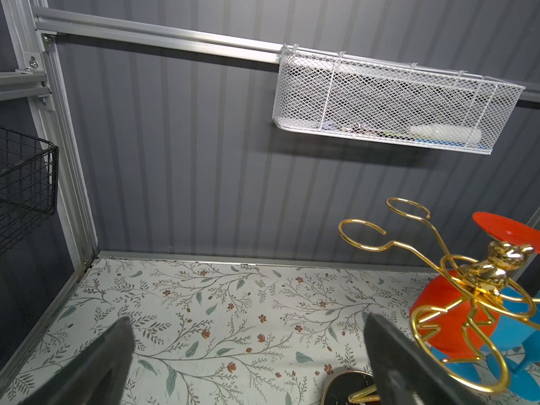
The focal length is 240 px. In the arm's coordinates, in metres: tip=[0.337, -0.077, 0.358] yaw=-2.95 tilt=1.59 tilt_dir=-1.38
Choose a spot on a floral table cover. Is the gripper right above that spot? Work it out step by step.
Floral table cover: pixel (246, 333)
Where the gripper would land: below the picture
Offset right in the picture ≈ 0.033 m
Offset up in the picture ≈ 0.243 m
Picture right, in the arm's axes = (cos(yaw), sin(yaw)) = (cos(-2.95), sin(-2.95)) = (-0.982, -0.190)
Picture up, in the arm's axes = (-sin(yaw), cos(yaw)) = (0.190, -0.982)
Move = offset right × picture right + offset up × picture up = 0.033 × (-0.982, -0.190) + 0.243 × (0.190, -0.982) = (0.014, -0.245) m
Target = tip + move = (0.337, -0.077) + (0.014, -0.245) = (0.351, -0.322) m
Distance to move = √(0.014² + (-0.245)²) = 0.245 m
Lined up (within 0.02 m)? 0.245 ≥ 0.02, so no
